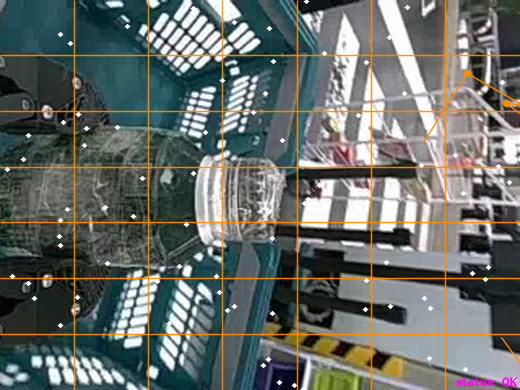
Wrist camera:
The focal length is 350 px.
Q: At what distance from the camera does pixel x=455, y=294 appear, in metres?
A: 1.81
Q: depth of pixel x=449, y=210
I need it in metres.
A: 6.85
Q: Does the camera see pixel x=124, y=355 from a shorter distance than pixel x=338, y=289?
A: Yes
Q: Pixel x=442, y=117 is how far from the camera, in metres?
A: 6.20
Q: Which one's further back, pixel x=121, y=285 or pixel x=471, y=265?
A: pixel x=471, y=265
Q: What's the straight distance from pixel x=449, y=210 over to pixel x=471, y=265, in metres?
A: 6.43
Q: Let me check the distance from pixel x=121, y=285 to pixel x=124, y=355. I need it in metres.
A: 0.09
